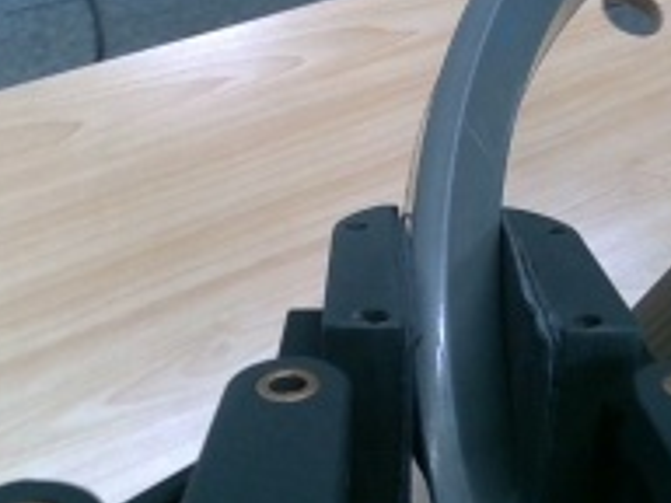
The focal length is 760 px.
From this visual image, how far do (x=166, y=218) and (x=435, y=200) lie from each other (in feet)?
1.18

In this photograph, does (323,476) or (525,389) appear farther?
(525,389)

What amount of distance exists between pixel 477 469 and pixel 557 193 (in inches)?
16.48

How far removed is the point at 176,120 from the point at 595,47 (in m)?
0.30

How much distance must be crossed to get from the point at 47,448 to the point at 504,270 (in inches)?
13.25

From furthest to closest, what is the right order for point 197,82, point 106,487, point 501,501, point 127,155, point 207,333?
point 197,82, point 127,155, point 207,333, point 106,487, point 501,501

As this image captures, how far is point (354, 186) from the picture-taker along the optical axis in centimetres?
46.6

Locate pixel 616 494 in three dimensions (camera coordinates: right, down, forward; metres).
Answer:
(0.031, 0.026, 0.078)

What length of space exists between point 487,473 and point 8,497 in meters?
0.05

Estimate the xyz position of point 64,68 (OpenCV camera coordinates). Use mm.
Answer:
(-426, -290, 1269)

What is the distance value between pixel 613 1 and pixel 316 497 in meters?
0.60

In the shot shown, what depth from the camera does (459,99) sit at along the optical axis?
10.5cm

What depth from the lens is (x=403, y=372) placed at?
0.08m

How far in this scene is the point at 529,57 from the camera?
0.362ft

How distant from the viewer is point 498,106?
4.15 inches

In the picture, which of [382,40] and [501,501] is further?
[382,40]

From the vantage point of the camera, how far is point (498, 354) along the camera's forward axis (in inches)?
3.66

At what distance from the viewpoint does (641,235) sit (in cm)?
47.2

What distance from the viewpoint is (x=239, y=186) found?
18.01 inches

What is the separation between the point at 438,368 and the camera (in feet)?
0.30

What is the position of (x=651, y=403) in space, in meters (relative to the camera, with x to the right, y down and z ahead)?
(0.031, 0.015, 0.070)

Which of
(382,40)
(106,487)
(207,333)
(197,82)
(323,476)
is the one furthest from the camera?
(382,40)
